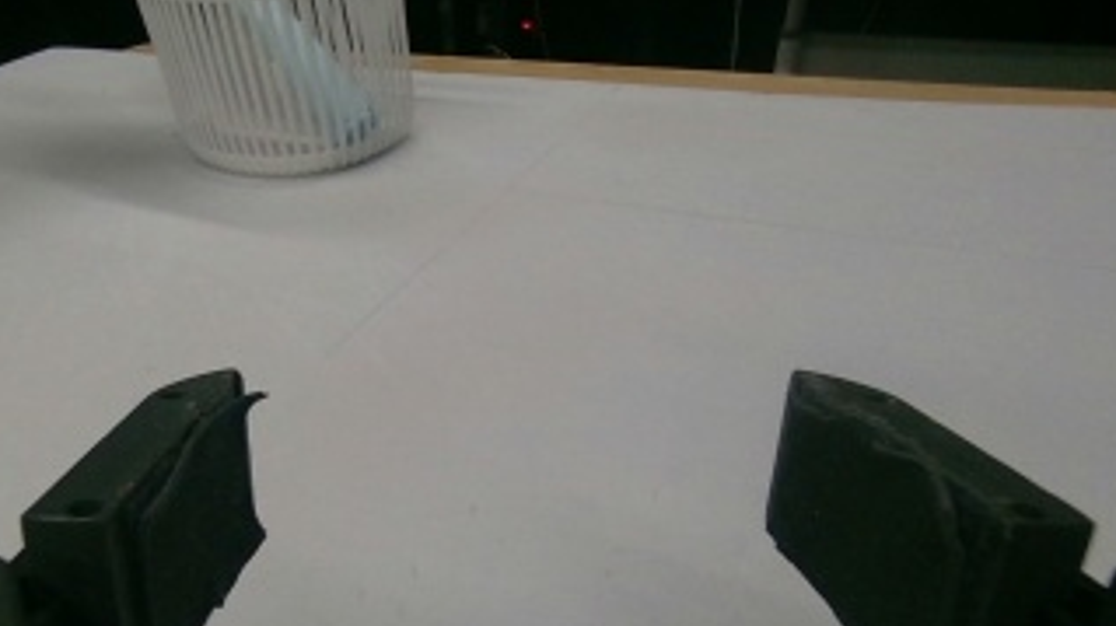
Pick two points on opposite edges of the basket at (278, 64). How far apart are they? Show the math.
Actual size ≈ 11.6 cm
Edge pixels: (166, 76), (411, 76)
Size in the image = 411 - 166 = 245 px
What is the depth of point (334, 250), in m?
0.30
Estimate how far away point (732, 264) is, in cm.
26.6
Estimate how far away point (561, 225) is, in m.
0.30
